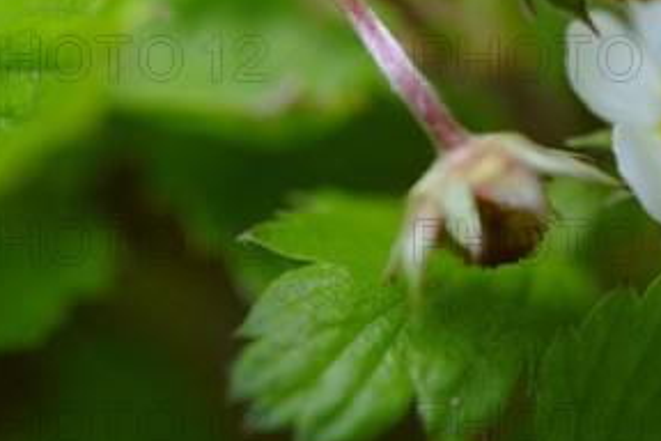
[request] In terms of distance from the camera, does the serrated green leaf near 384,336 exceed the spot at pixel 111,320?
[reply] No
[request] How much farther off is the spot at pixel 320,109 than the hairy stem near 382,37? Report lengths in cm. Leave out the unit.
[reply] 2.2
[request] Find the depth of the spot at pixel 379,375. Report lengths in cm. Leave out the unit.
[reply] 11.0
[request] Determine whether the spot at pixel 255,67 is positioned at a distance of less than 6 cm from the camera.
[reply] No
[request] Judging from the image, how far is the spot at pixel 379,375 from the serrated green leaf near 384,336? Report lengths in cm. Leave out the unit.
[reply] 0.2
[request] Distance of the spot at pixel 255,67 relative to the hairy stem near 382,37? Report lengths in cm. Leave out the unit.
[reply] 3.5
